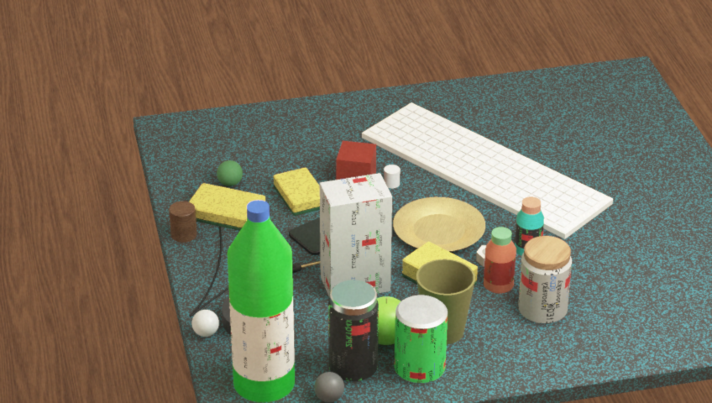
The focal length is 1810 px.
Going straight from the cylinder near <392, 176> to point <311, 25> covers 7.1 feet.
The bottle near <528, 222> lies at roughly 9.2 feet from the camera.
The z-distance from the camera to the ball near <229, 173> is 9.8 feet.
The camera is separated from the cube near <356, 159> by 9.7 feet.
